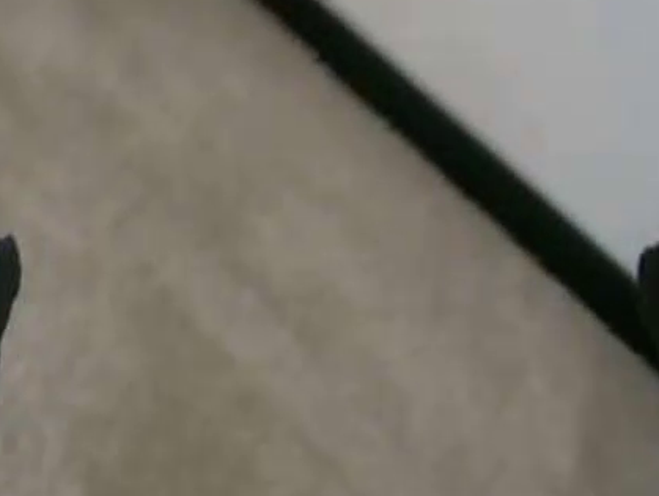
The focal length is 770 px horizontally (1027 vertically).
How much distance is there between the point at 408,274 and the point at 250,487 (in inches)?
11.14

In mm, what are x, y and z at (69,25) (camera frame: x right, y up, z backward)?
(-223, 142, -643)

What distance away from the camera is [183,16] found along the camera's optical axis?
769mm

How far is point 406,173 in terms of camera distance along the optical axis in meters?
0.803

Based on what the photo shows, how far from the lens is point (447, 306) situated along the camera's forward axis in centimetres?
67.5

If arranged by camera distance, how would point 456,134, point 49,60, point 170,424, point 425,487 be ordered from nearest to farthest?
point 170,424 → point 425,487 → point 49,60 → point 456,134

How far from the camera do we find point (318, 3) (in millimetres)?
848

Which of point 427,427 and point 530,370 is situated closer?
point 427,427

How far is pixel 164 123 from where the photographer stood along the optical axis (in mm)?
623

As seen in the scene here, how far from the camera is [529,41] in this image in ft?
2.570

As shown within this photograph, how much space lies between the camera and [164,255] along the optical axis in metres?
0.516

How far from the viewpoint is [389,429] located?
0.527m

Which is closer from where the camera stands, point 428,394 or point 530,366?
point 428,394

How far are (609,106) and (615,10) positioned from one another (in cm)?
6.9

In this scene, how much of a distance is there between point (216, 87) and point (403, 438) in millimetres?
316

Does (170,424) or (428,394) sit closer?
(170,424)

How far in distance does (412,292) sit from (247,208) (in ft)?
0.506

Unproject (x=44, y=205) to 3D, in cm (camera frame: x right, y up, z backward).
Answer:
(-18.6, 2.1, -48.4)

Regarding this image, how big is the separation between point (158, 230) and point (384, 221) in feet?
0.828

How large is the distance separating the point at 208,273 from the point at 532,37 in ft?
1.365

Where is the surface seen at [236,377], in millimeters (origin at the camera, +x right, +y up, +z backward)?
(-60, -61, -480)

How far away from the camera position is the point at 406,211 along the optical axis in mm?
753

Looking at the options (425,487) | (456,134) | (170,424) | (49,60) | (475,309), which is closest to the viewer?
(170,424)
